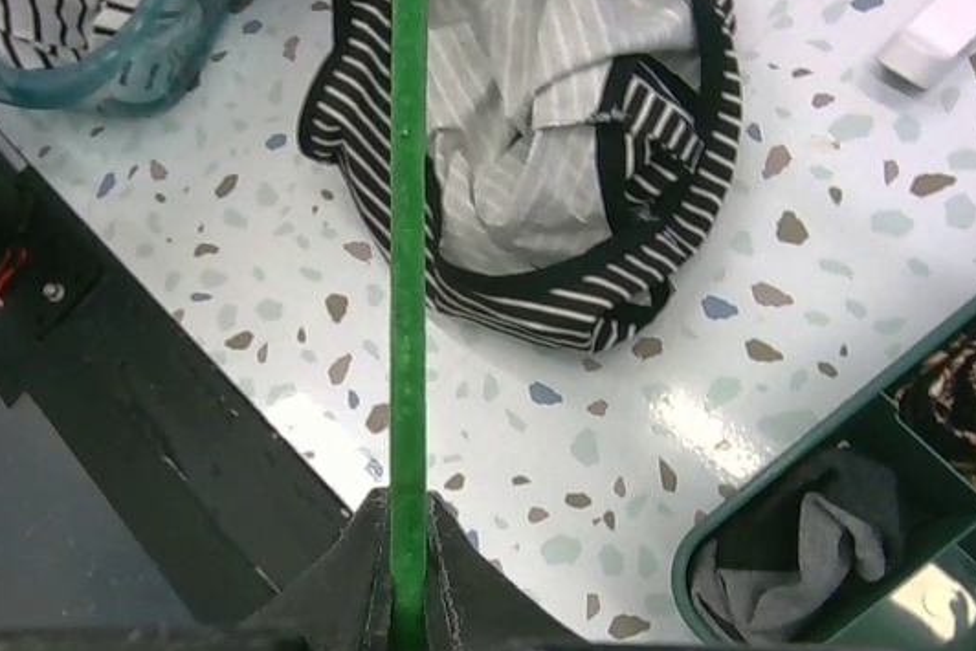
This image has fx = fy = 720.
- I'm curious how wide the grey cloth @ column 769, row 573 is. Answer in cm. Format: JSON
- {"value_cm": 4.8}
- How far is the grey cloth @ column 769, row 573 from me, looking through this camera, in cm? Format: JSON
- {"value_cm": 29.6}
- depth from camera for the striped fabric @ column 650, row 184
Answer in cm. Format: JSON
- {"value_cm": 33.6}
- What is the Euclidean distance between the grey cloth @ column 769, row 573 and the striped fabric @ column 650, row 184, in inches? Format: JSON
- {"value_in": 7.1}
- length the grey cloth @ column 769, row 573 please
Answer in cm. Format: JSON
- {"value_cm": 9.5}
